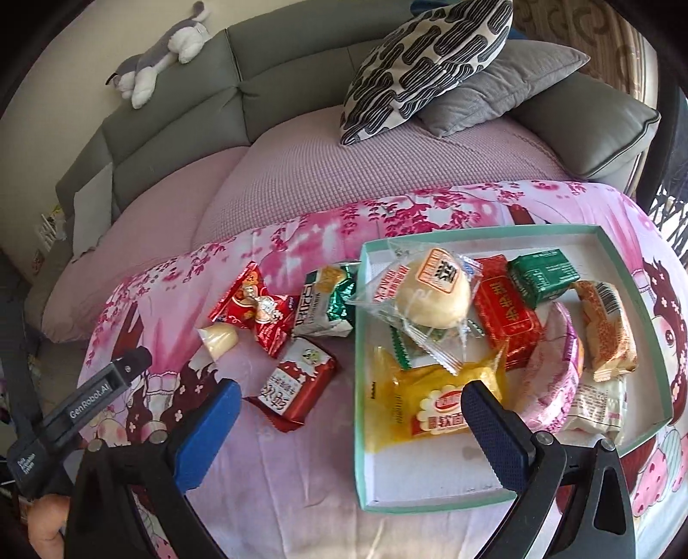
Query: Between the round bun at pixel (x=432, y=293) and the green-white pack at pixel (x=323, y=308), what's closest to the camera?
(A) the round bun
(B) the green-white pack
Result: (A) the round bun
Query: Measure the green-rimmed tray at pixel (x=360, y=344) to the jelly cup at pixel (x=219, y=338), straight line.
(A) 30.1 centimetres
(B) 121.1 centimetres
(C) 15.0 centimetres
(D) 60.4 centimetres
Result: (C) 15.0 centimetres
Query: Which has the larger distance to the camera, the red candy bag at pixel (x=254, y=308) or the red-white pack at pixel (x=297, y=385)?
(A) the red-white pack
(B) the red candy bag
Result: (B) the red candy bag
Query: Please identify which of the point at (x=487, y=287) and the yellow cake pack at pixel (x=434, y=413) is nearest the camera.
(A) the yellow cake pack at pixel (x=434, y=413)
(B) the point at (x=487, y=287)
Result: (A) the yellow cake pack at pixel (x=434, y=413)
